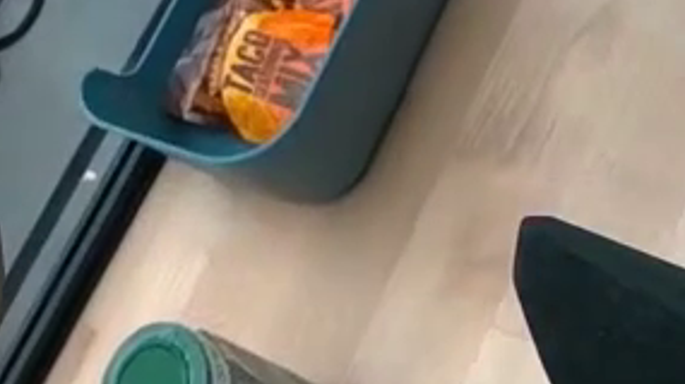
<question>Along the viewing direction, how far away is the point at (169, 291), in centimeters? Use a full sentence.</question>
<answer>Looking through the camera, the point at (169, 291) is about 40.5 cm away.</answer>
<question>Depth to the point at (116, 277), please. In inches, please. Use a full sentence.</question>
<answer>The distance between the lens and the point at (116, 277) is 16.8 in.</answer>
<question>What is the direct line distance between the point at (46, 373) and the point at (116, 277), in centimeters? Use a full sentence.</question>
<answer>The 3D distance between the point at (46, 373) and the point at (116, 277) comes to 6.5 cm.</answer>
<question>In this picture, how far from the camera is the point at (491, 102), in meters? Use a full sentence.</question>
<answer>The distance between the lens and the point at (491, 102) is 0.367 m.</answer>
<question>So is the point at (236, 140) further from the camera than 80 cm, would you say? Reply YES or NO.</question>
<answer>NO</answer>
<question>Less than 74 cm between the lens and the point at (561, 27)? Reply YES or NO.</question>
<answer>YES</answer>
